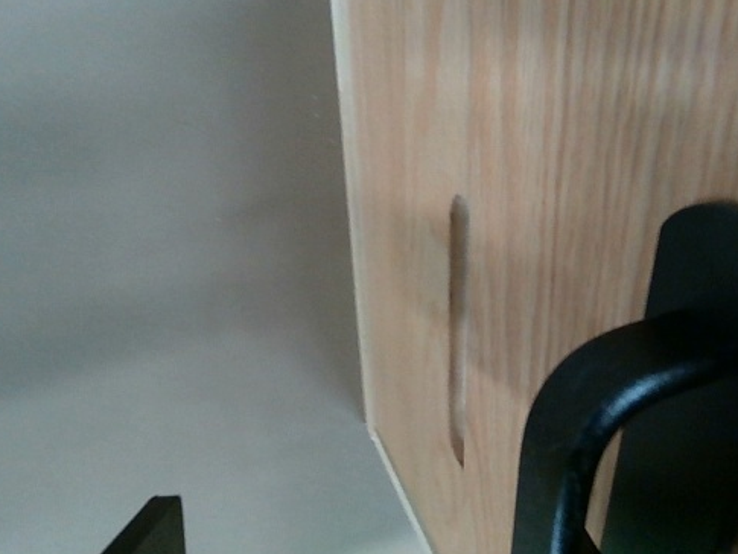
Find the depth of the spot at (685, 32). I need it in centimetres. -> about 10.0 centimetres
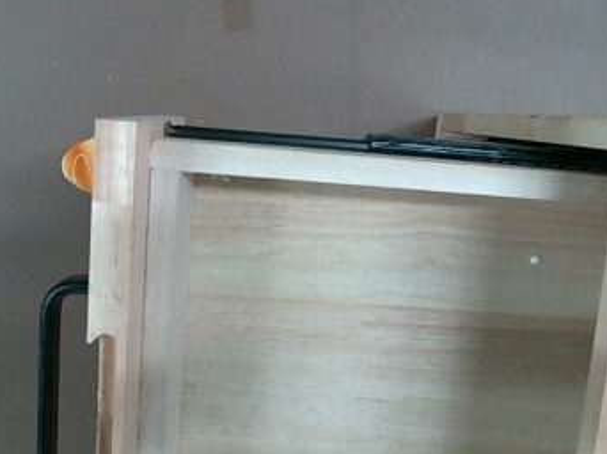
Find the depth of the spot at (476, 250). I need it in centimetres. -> about 38.8 centimetres
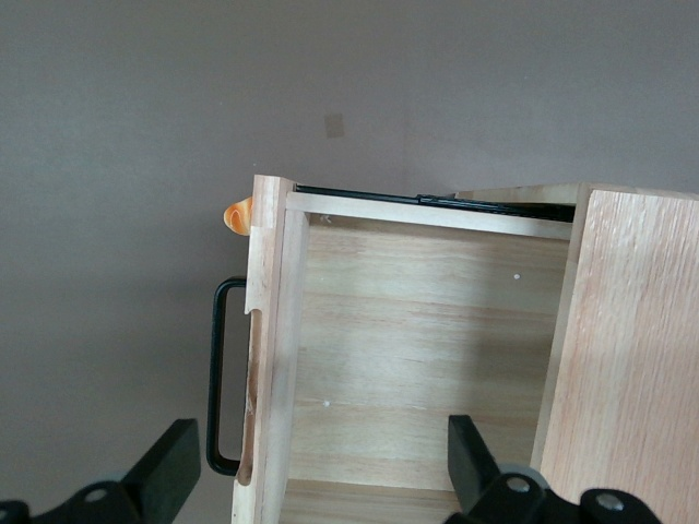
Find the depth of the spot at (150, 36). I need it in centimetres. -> about 54.3 centimetres
